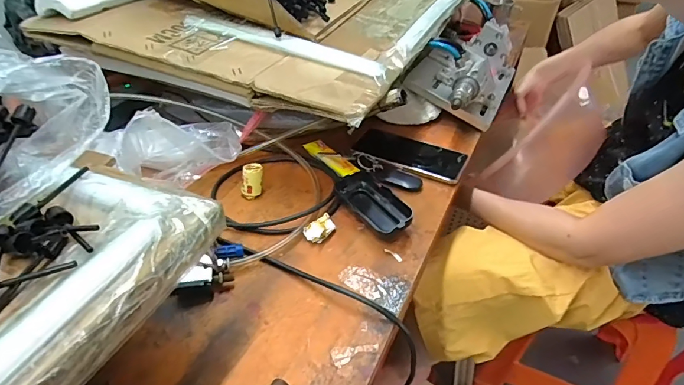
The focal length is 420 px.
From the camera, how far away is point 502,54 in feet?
2.723

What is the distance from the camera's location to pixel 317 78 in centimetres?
54.2

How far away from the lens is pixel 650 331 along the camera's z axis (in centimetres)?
75.1

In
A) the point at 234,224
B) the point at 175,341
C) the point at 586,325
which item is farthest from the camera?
the point at 586,325

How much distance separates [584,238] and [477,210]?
0.527 feet

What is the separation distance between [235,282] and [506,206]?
0.410m

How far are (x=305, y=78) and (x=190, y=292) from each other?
29.6 cm

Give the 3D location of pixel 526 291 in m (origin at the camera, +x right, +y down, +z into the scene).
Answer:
(0.251, 0.134, 0.568)

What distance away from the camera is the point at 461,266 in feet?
1.865

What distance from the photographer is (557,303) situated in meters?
0.578

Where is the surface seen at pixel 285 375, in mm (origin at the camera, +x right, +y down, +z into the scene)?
(-49, 158, 361)

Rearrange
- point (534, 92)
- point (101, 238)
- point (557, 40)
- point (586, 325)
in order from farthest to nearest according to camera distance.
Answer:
point (557, 40), point (534, 92), point (586, 325), point (101, 238)

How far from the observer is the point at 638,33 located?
0.777m

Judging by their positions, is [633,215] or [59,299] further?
[633,215]

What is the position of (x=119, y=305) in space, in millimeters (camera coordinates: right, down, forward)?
(-134, 68, 251)

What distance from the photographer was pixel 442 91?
0.708 metres

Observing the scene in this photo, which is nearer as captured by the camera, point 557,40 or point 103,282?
point 103,282

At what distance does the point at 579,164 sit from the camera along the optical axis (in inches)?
34.40

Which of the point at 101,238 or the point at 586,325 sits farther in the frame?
the point at 586,325

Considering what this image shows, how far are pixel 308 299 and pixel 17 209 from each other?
25.2 centimetres

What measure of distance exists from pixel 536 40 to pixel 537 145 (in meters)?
1.244

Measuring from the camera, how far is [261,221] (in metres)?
0.519

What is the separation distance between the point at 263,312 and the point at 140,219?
0.164m
